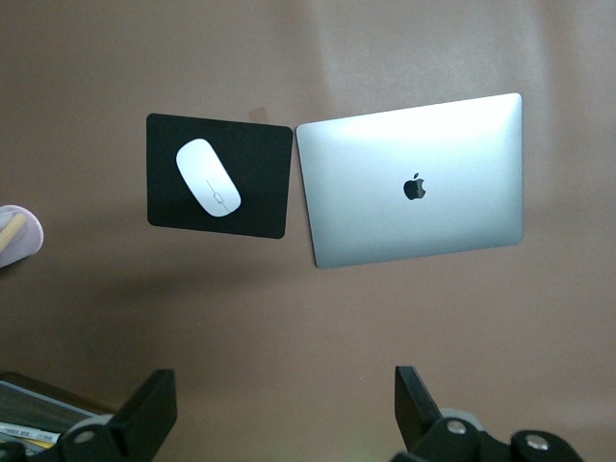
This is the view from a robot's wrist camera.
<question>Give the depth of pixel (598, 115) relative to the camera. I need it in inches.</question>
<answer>19.5 inches</answer>
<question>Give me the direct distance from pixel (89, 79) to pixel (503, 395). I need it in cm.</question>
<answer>79.3 centimeters</answer>
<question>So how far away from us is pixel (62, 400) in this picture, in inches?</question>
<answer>23.9 inches</answer>
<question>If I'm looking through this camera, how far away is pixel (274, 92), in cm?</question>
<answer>50.3 centimeters</answer>
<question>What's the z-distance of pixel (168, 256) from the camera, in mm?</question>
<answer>569 millimeters</answer>
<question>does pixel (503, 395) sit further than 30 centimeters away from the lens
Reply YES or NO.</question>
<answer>YES</answer>
